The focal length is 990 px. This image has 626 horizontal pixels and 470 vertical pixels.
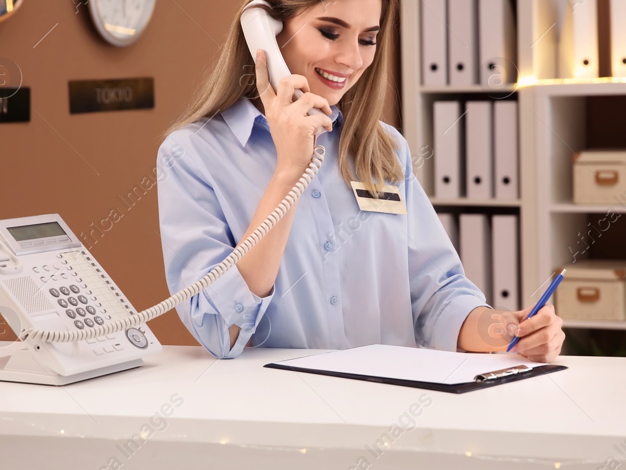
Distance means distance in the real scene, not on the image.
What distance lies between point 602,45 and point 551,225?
0.97 m

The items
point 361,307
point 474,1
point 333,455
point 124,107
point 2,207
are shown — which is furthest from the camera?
point 474,1

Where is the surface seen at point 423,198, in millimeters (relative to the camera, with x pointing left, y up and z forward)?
(-204, 68, 1827)

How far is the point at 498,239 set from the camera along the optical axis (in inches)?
154

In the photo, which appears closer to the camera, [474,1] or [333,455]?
[333,455]

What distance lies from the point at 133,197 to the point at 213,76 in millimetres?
1175

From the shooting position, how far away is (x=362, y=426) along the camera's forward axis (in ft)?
3.33

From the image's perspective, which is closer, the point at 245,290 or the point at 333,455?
the point at 333,455

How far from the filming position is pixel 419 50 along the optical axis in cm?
398

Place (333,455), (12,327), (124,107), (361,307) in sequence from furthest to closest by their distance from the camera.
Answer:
1. (124,107)
2. (361,307)
3. (12,327)
4. (333,455)

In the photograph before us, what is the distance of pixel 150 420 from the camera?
1.08 meters

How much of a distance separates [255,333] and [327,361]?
299mm

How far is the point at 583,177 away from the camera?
3.73m

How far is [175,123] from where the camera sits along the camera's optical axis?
68.0 inches

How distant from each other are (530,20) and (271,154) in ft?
7.84

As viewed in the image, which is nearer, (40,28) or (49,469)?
(49,469)

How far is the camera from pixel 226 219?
1584mm

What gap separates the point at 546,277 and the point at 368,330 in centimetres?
223

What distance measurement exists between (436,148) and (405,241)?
7.58 ft

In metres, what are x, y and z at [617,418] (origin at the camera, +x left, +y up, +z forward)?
(-0.31, -0.18, 0.99)

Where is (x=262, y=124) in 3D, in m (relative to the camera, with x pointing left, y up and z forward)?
(0.09, 0.19, 1.67)

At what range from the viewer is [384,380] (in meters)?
1.18

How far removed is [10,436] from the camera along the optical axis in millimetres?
1126
